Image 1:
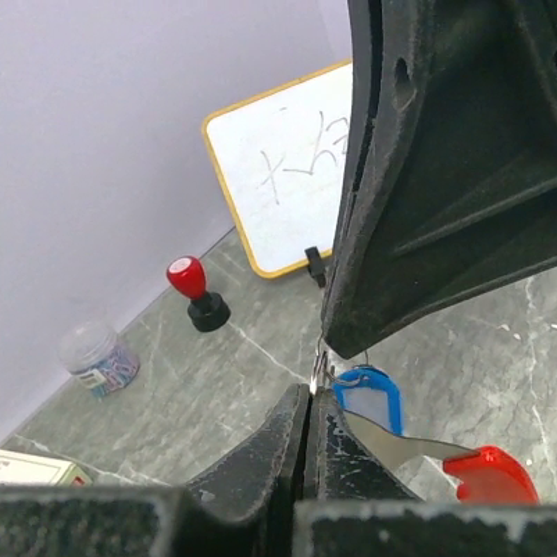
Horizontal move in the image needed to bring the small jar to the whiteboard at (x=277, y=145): right.
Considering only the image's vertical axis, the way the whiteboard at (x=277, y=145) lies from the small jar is up.
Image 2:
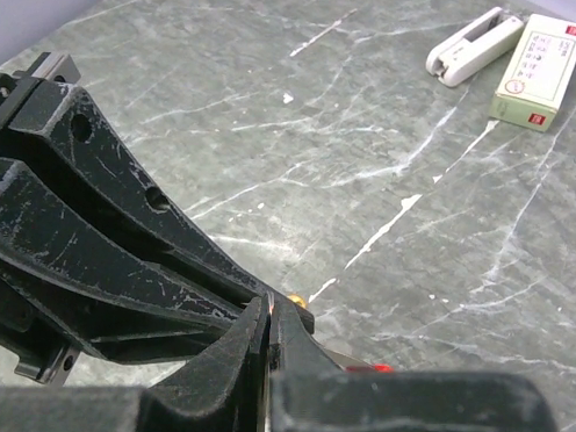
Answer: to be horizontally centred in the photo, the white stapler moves left.
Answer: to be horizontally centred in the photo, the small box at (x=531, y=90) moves left.
